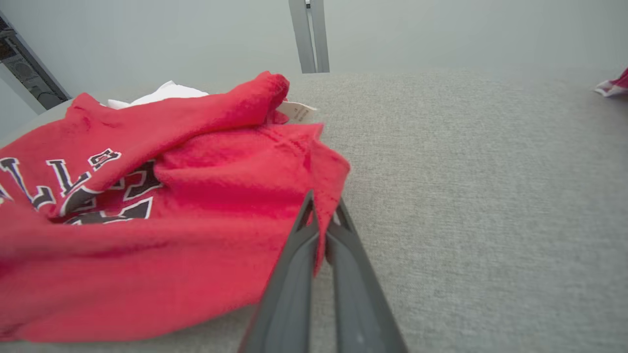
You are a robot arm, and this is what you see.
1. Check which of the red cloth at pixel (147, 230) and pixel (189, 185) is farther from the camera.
pixel (189, 185)
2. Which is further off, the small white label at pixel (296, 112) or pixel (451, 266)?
the small white label at pixel (296, 112)
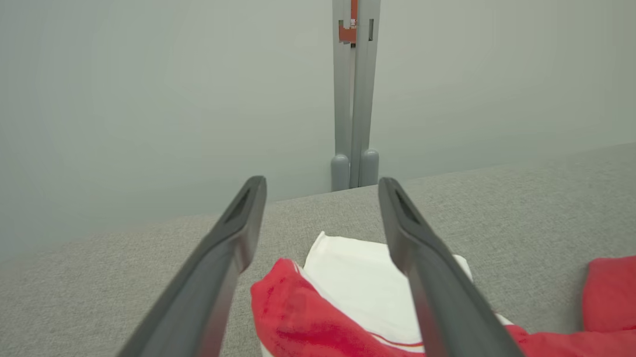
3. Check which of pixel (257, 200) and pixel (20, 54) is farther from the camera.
pixel (20, 54)
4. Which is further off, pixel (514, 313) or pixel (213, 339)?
pixel (514, 313)
